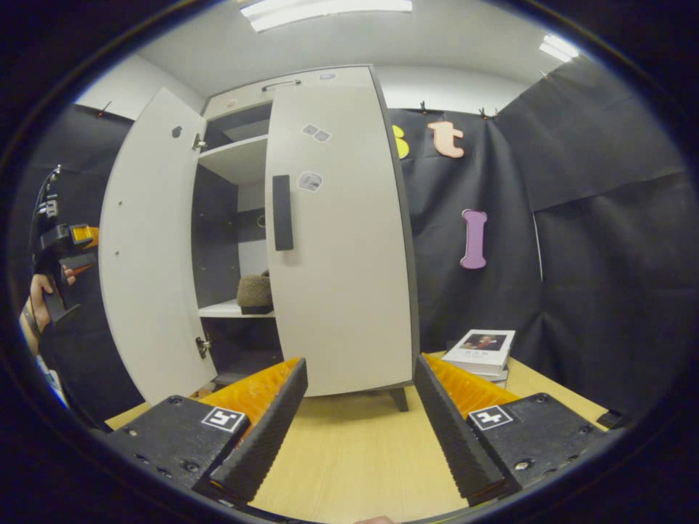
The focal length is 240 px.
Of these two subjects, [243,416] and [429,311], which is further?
[429,311]

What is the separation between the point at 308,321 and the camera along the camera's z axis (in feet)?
1.314

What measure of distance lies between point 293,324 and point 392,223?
0.282 meters

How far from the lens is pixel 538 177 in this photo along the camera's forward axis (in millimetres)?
707

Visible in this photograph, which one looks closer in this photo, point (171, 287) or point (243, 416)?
point (243, 416)

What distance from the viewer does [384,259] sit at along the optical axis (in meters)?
0.424

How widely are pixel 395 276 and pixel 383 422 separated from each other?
1.228ft

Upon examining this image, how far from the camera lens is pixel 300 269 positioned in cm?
40.2

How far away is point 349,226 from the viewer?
415 mm

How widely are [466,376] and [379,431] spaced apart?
1.393 ft

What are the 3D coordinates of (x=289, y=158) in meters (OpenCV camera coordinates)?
(-0.118, -0.230, 0.403)

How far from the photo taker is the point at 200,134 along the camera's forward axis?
0.446 meters

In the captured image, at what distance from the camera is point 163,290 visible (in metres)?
0.353

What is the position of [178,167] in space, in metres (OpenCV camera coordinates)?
(-0.402, -0.254, 0.389)

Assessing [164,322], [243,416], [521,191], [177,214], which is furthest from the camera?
[521,191]

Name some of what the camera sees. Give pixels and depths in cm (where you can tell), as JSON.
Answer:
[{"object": "bench", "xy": [354, 458]}, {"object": "shoe cabinet", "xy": [296, 233], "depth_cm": 40.2}]

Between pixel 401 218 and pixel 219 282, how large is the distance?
51.8 cm

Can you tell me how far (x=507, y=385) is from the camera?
454 mm
